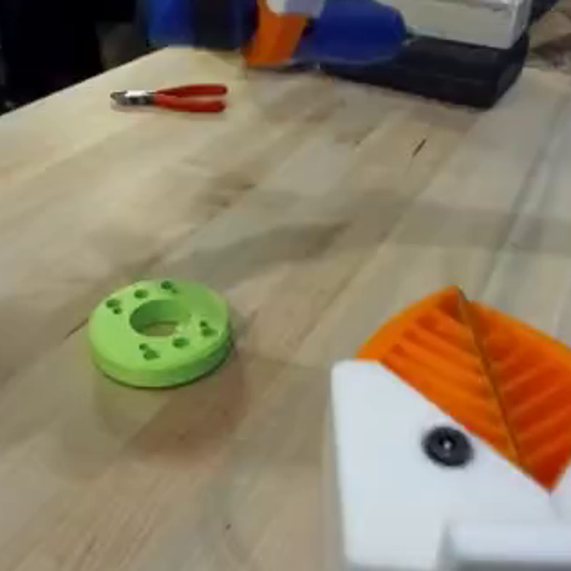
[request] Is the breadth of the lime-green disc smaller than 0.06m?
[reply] no
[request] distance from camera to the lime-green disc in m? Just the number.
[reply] 0.433
